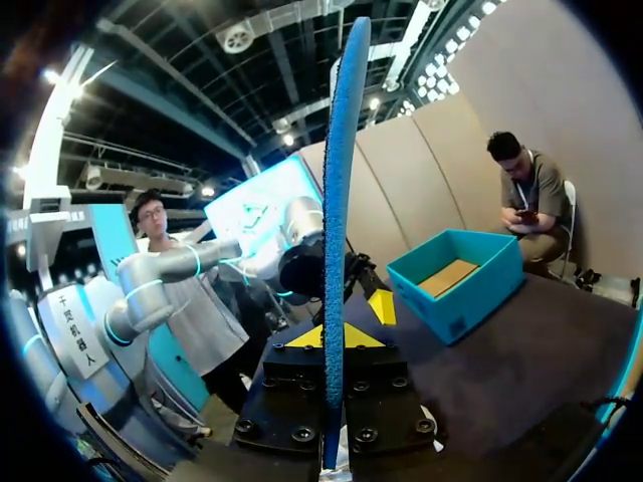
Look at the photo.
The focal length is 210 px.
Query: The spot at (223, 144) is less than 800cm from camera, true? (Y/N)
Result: Y
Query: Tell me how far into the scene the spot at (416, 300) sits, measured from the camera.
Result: About 52.6cm.
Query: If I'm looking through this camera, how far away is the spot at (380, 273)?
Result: Maybe 217.6cm.
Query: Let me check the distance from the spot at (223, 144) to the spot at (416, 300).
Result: Close to 580.7cm.
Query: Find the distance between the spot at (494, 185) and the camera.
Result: I'd say 195.5cm.
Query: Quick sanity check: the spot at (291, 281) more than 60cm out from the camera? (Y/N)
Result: N
